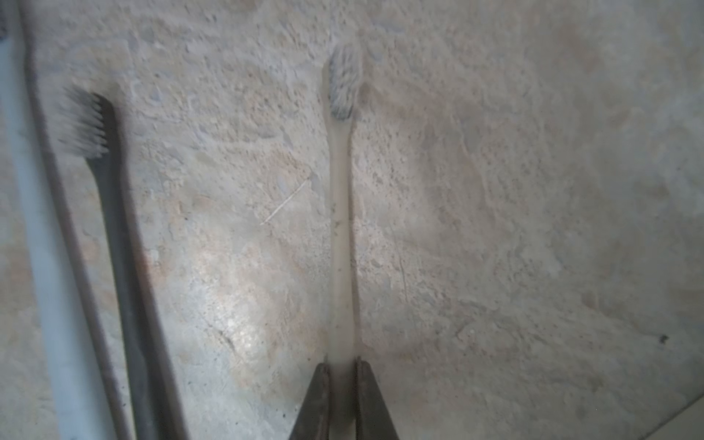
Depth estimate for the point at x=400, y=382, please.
Seen from the camera, the point at x=400, y=382 lies at a depth of 103 millimetres.
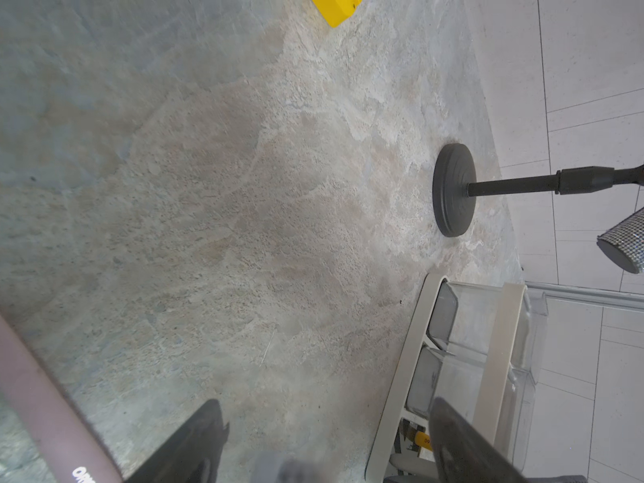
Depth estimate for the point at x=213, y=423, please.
Seen from the camera, the point at x=213, y=423 lies at a depth of 83 millimetres.
